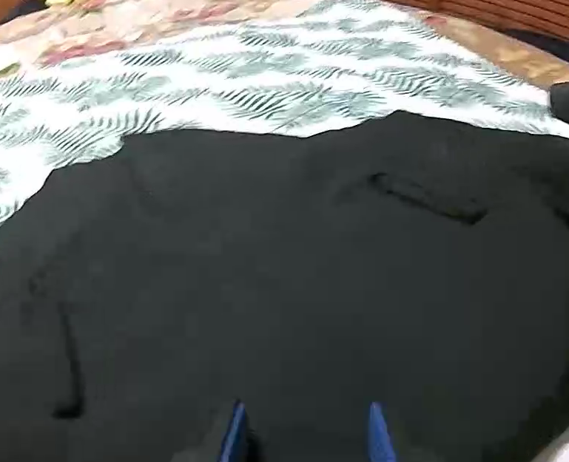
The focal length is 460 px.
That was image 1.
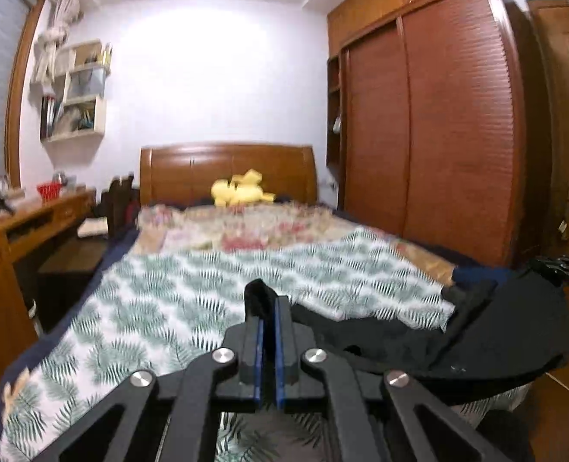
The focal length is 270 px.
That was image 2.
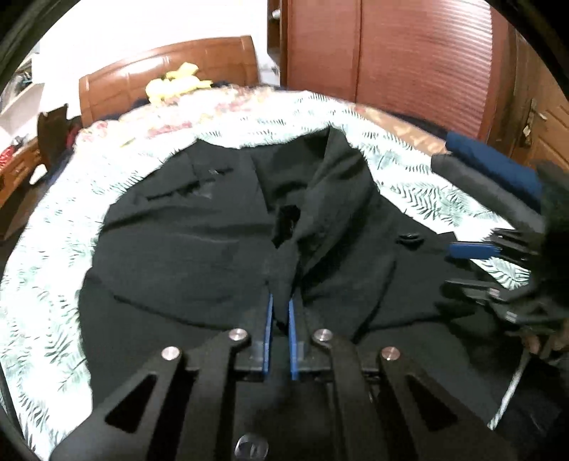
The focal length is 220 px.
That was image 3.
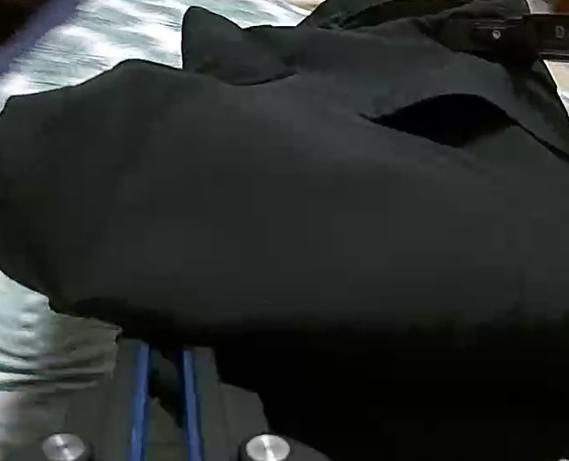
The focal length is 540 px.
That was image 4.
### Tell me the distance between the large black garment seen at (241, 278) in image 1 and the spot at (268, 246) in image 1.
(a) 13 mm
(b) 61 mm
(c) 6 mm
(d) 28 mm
(d) 28 mm

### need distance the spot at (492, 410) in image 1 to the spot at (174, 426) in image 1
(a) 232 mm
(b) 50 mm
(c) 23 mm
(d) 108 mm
(d) 108 mm

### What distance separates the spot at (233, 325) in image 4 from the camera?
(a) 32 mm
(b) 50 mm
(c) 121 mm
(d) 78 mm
(c) 121 mm

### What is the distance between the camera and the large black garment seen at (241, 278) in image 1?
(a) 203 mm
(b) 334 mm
(a) 203 mm

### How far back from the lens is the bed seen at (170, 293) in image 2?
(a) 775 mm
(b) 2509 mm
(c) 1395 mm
(a) 775 mm

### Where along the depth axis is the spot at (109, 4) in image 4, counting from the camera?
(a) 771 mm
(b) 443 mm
(a) 771 mm

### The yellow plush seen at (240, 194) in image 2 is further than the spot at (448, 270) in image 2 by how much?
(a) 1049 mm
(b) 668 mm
(a) 1049 mm

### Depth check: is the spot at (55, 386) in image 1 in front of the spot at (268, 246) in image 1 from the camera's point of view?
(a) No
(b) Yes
(b) Yes

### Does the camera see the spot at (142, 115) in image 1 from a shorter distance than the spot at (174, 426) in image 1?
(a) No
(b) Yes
(a) No

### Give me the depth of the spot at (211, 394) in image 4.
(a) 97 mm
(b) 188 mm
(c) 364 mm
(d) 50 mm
(a) 97 mm

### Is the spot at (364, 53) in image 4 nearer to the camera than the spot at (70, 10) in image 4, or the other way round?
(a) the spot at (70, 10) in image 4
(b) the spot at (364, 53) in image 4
(b) the spot at (364, 53) in image 4

